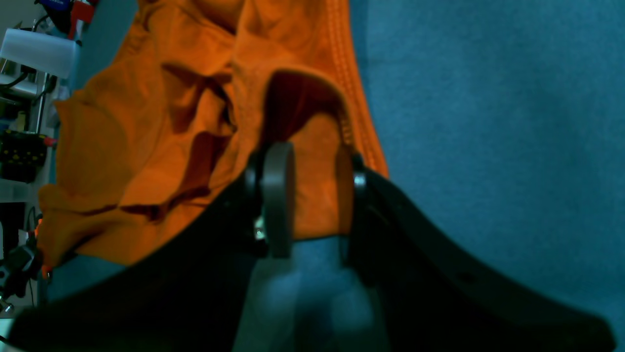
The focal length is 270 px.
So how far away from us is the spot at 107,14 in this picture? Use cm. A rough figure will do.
38 cm
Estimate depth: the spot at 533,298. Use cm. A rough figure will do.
5 cm
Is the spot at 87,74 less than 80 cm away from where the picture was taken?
Yep
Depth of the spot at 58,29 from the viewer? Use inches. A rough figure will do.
21 in
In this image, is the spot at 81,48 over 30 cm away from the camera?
Yep
